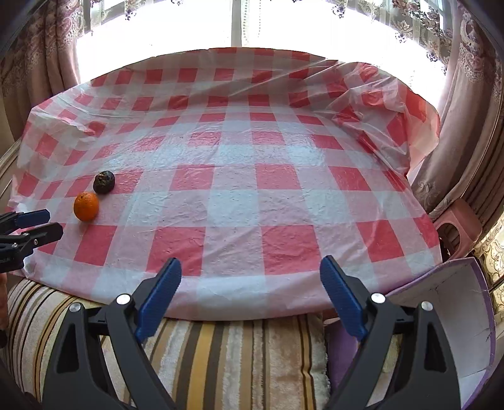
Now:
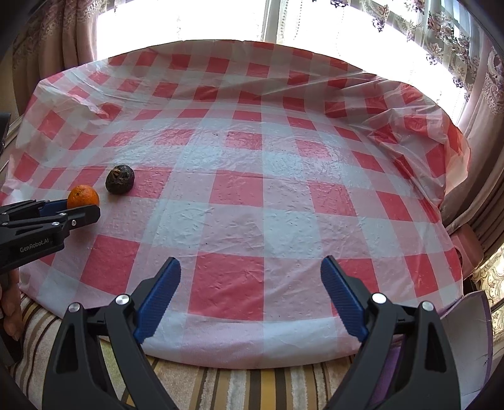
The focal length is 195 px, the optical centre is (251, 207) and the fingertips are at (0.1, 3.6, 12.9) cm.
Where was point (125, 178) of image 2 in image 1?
[107, 180]
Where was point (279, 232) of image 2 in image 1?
[222, 207]
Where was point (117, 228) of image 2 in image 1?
[102, 217]
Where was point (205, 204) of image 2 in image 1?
[166, 192]
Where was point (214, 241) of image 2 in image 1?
[169, 218]
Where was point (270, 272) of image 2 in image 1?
[210, 237]
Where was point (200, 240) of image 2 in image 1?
[159, 218]
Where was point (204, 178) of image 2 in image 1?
[167, 173]
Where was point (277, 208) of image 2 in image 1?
[223, 189]
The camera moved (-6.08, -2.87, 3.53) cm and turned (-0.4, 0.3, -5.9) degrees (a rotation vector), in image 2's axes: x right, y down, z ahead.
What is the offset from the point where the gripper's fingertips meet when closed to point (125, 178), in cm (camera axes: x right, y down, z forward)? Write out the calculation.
Same point in image 1: (107, 180)
Lens distortion: too large to triangulate
Depth ≈ 18.7 cm
Right of the camera ≈ -14.3 cm
Down from the camera ≈ -3.3 cm
From the fingertips = (right, down, depth) - fingertips = (-14.3, -3.3, 18.7) - (0.1, 3.6, 12.9) = (-14.4, -6.9, 5.8) cm
Between the fingers? no
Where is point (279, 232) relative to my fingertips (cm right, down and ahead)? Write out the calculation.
Same point in image 1: (222, 207)
Lens distortion: small
Corrected for the turn = (222, 207) rotated by (0.4, -0.3, 5.9) degrees = (221, 203)
Parallax in x = 221 - 279 = -58 px
Pixels from centre = 221 - 251 = -30 px
Depth = (focal length * move right - pixels from centre * move ahead) / parallax = (195 * (-6.08) - (-30) * 3.53) / (-58) = (-1185.6 - (-105.9)) / (-58) = -1079.7 / (-58) = 18.6 cm
Right of the camera = (x - centre x) * depth / focal length = (279 - 251) * 18.6 / 195 = 2.7 cm
Down from the camera = (y - centre y) * depth / focal length = (232 - 207) * 18.6 / 195 = 2.4 cm
From the fingertips = (right, down, depth) - fingertips = (2.7, 2.4, 18.6) - (0.1, 3.6, 12.9) = (2.6, -1.2, 5.7) cm
Between the fingers? no
